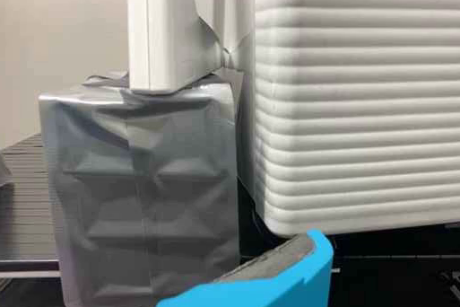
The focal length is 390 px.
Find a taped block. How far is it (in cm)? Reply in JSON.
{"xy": [138, 190], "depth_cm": 20.0}
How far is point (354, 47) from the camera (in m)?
0.17
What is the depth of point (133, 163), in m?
0.19
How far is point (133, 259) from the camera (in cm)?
21.7
